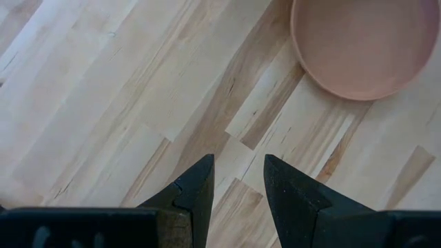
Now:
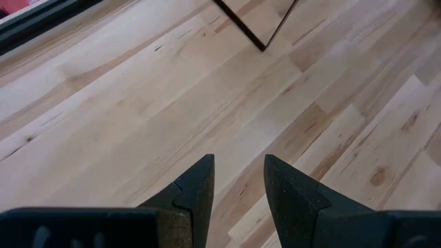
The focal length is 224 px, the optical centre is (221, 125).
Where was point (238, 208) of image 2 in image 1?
[230, 105]
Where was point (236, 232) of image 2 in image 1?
[233, 129]
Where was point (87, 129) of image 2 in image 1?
[51, 61]
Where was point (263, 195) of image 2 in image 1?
[255, 86]
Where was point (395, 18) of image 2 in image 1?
out of view
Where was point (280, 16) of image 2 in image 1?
out of view
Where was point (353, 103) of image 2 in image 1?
out of view
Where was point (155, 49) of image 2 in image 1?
out of view
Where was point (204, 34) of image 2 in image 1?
out of view
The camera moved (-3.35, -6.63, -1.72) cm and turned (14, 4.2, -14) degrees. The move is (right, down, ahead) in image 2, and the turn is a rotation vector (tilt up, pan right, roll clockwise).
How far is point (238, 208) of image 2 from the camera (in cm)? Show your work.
Match in image 1: (230, 105)
Lens distortion: small
Corrected for the turn = (230, 105) rotated by (-14, -4.2, 14) degrees = (212, 160)
Shift in y = 160 - 208 = -48 px
Pixels from centre = 160 - 125 = 35 px
Depth = (focal length * move down - pixels from centre * move ahead) / shift = (224 * (-6.63) - 35 * (-1.72)) / (-48) = (-1485.12 - (-60.2)) / (-48) = -1424.92 / (-48) = 29.7 cm
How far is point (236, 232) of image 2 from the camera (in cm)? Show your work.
Match in image 1: (233, 129)
Lens distortion: small
Corrected for the turn = (233, 129) rotated by (-14, -4.2, 14) degrees = (209, 185)
Shift in y = 185 - 232 = -47 px
Pixels from centre = 185 - 125 = 60 px
Depth = (focal length * move down - pixels from centre * move ahead) / shift = (224 * (-6.63) - 60 * (-1.72)) / (-47) = (-1485.12 - (-103.2)) / (-47) = -1381.92 / (-47) = 29.4 cm
